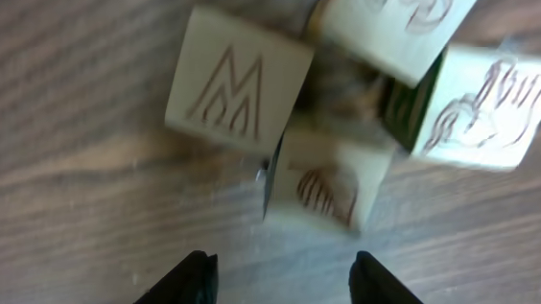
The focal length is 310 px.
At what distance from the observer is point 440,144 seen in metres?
0.082

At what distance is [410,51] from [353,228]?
0.165 ft

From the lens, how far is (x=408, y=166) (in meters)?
0.118

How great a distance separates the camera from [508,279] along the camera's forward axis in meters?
0.138

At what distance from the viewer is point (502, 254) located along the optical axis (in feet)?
0.434

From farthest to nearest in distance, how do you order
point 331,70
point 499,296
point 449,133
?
point 499,296 → point 331,70 → point 449,133

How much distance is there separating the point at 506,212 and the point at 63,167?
178 millimetres

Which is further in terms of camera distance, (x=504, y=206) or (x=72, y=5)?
(x=504, y=206)

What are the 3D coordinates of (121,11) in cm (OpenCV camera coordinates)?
(-4.7, -4.5, 9.9)

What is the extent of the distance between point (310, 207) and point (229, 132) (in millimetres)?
31

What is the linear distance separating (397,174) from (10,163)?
0.149 m

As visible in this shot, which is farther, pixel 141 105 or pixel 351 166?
pixel 141 105

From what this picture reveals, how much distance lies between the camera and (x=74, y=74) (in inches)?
4.21

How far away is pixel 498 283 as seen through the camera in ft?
0.454

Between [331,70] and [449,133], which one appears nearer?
[449,133]

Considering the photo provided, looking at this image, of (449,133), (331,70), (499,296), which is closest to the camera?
(449,133)

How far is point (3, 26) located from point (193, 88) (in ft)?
0.247

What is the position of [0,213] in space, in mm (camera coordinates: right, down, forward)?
(-112, 26, 129)

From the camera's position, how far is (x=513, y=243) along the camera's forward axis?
130 millimetres

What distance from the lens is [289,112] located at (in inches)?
3.15

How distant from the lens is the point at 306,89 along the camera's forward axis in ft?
0.352

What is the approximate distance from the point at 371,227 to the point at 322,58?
7.2 cm

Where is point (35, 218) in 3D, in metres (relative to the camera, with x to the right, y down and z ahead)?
(-0.098, 0.028, 0.129)
